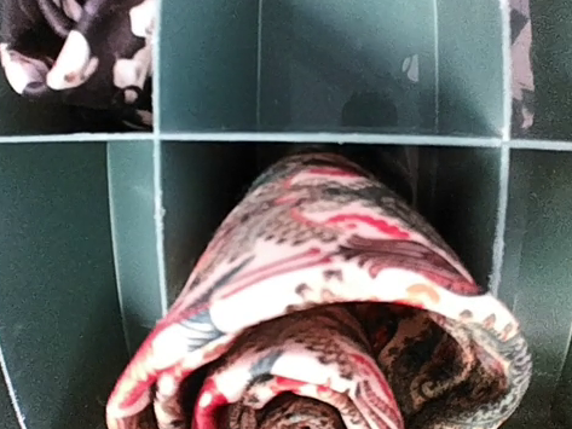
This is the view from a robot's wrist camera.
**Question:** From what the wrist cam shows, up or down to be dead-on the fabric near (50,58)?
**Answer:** up

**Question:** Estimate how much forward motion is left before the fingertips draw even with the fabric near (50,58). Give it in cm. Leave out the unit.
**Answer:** 2.3

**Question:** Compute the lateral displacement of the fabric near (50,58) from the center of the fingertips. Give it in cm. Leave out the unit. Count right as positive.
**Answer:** -6.0

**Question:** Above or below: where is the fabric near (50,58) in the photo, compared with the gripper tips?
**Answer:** above

